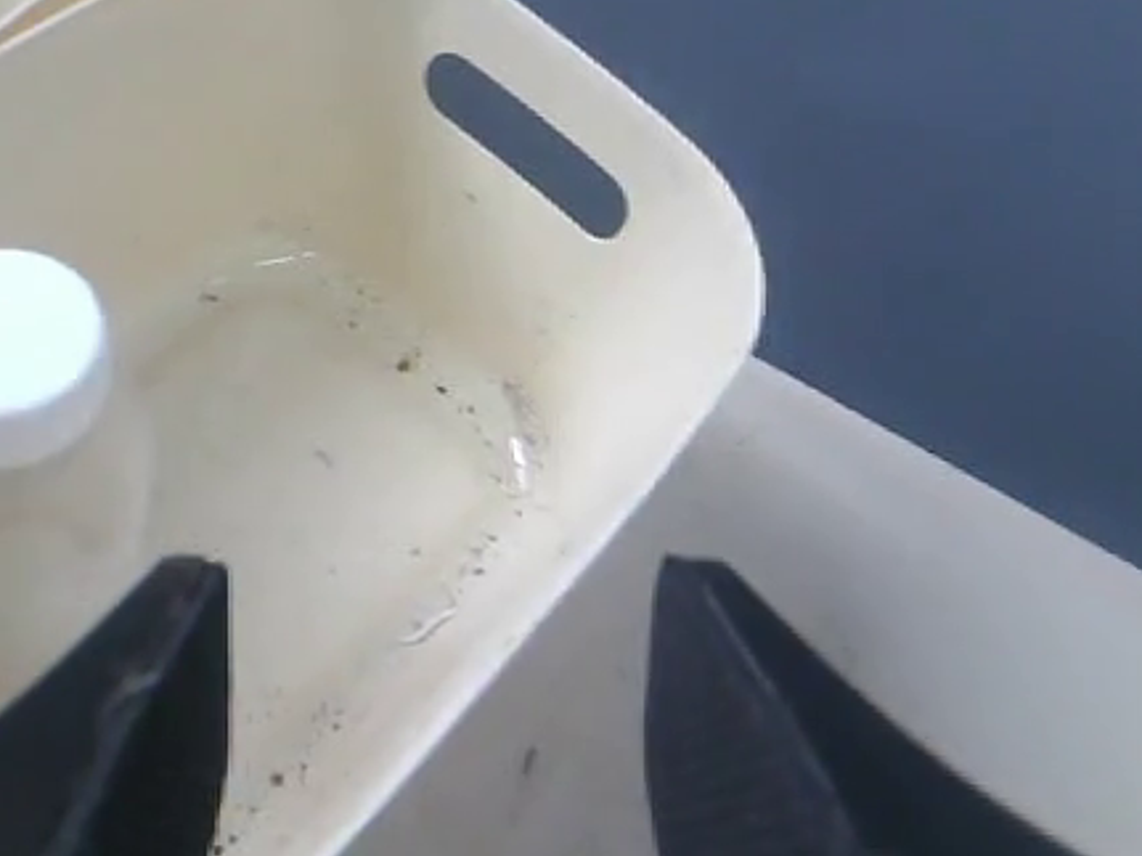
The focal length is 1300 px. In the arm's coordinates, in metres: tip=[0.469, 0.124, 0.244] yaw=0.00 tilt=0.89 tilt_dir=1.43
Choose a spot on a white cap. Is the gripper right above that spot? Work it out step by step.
White cap: pixel (1, 343)
Going straight down, the gripper lands at: (302, 839)
Offset right in the picture ≈ -0.065 m
Offset up in the picture ≈ 0.087 m
Picture right, in the arm's axes = (cos(yaw), sin(yaw)) = (cos(0.00), sin(0.00)) = (1.000, 0.000)
Picture up, in the arm's axes = (-sin(yaw), cos(yaw)) = (0.000, 1.000)
Move = offset right × picture right + offset up × picture up = -0.065 × (1.000, 0.000) + 0.087 × (0.000, 1.000) = (-0.065, 0.087) m
Target = tip + move = (0.469, 0.124) + (-0.065, 0.087) = (0.404, 0.211) m
Distance to move = √((-0.065)² + 0.087²) = 0.109 m
Lined up (within 0.02 m)? 0.109 ≥ 0.02, so no
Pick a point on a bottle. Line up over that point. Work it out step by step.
Bottle: pixel (9, 465)
Going straight down, the gripper lands at: (302, 839)
Offset right in the picture ≈ -0.062 m
Offset up in the picture ≈ 0.069 m
Picture right, in the arm's axes = (cos(yaw), sin(yaw)) = (cos(0.00), sin(0.00)) = (1.000, 0.000)
Picture up, in the arm's axes = (-sin(yaw), cos(yaw)) = (0.000, 1.000)
Move = offset right × picture right + offset up × picture up = -0.062 × (1.000, 0.000) + 0.069 × (0.000, 1.000) = (-0.062, 0.069) m
Target = tip + move = (0.469, 0.124) + (-0.062, 0.069) = (0.407, 0.193) m
Distance to move = √((-0.062)² + 0.069²) = 0.093 m
Lined up to begin with (within 0.02 m)? 0.093 ≥ 0.02, so no
